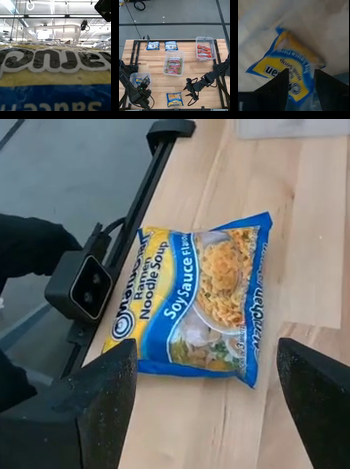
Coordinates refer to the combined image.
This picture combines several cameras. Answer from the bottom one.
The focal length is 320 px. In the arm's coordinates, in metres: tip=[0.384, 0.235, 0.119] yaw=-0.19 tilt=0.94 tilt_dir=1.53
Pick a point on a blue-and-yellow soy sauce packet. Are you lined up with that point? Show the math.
Blue-and-yellow soy sauce packet: pixel (201, 302)
Spot straight below the gripper: (236, 421)
Gap right in the image ≈ -0.015 m
Gap up in the image ≈ 0.074 m
Image right, in the arm's axes = (cos(yaw), sin(yaw)) = (cos(-0.19), sin(-0.19)) = (0.982, -0.189)
Image up, in the arm's axes = (-sin(yaw), cos(yaw)) = (0.189, 0.982)
Move = gap right × image right + gap up × image up = -0.015 × (0.982, -0.189) + 0.074 × (0.189, 0.982) = (-0.001, 0.076) m
Goal = tip + move = (0.384, 0.235) + (-0.001, 0.076) = (0.383, 0.311) m
Length of the move = √((-0.001)² + 0.076²) = 0.076 m
Lined up (within 0.02 m)? 0.076 ≥ 0.02, so no
